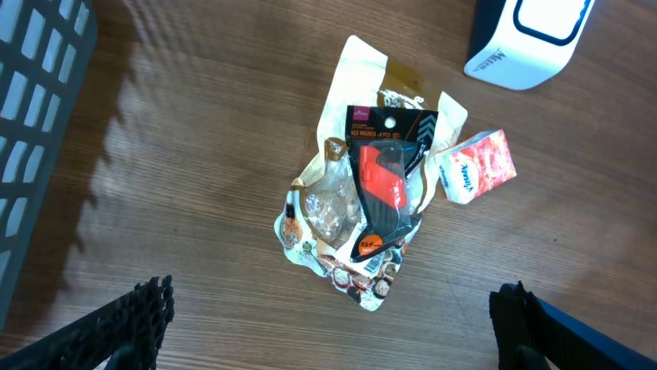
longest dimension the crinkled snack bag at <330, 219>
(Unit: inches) 8.4 inches.
